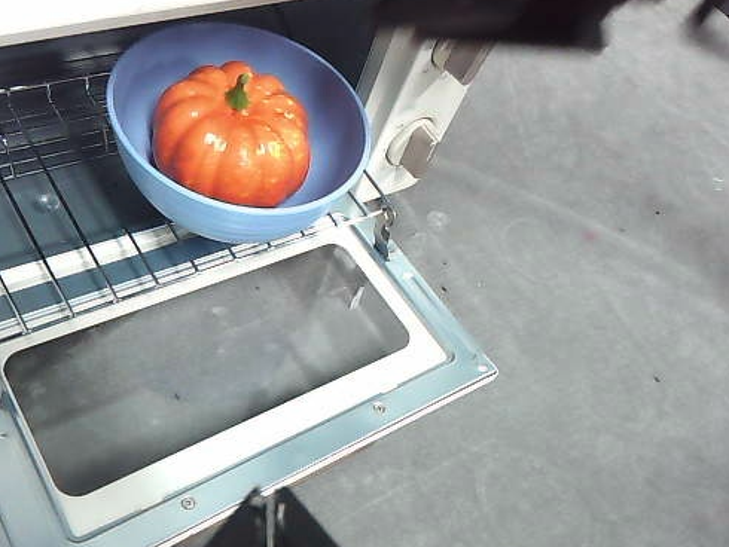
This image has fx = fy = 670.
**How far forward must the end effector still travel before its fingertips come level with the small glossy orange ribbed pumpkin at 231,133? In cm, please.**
24.1

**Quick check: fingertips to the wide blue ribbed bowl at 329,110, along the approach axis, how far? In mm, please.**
299

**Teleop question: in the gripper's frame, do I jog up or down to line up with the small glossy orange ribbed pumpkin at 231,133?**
up

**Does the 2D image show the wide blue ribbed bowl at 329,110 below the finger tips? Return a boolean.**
false

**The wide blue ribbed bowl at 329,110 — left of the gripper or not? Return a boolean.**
false

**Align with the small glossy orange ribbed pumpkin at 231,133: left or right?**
left

